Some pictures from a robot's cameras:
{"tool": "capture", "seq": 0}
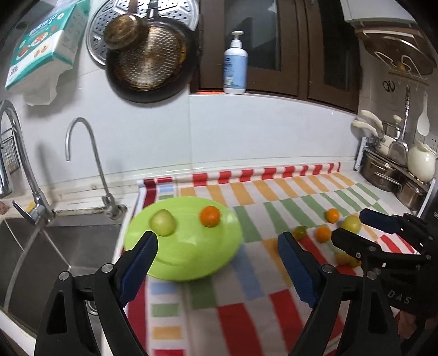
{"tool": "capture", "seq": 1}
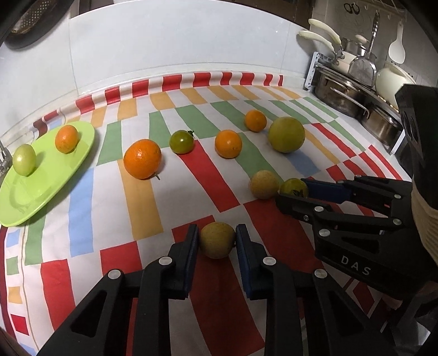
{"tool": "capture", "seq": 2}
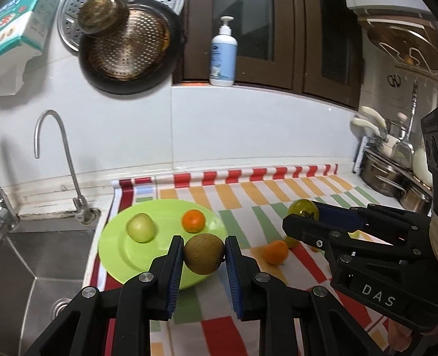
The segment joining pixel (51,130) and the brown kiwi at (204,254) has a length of 0.484 m.
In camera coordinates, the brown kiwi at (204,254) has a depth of 0.102 m.
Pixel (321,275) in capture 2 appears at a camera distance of 0.262 m.
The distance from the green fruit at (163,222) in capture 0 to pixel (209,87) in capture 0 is 0.386 m.
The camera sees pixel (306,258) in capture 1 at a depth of 0.124 m.
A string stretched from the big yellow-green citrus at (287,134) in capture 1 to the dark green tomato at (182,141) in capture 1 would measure 0.126 m.
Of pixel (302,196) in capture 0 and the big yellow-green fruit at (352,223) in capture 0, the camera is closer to the big yellow-green fruit at (352,223) in capture 0.
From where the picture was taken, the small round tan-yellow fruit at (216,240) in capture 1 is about 0.103 m away.
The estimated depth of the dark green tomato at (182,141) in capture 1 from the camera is 0.187 m.
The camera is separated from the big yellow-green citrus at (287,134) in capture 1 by 0.196 m.
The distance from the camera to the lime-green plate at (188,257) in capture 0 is 0.264 m.
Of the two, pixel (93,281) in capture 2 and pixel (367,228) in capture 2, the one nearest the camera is pixel (367,228) in capture 2.
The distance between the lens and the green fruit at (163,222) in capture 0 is 0.291 m.
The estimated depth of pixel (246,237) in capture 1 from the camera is 0.100 m.
